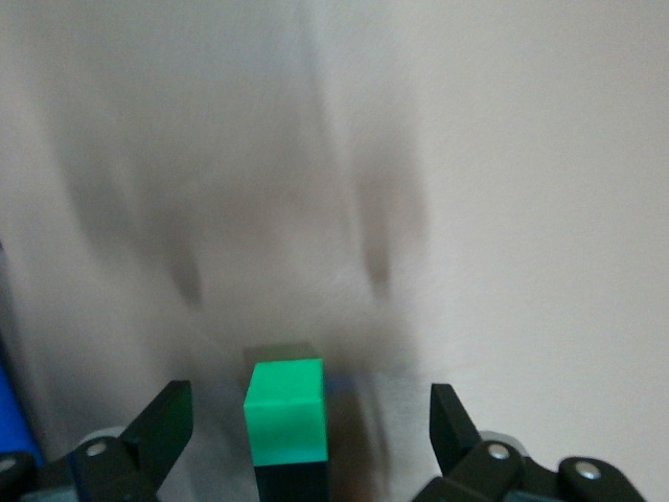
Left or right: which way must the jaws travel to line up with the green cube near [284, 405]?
From what I can see, left.
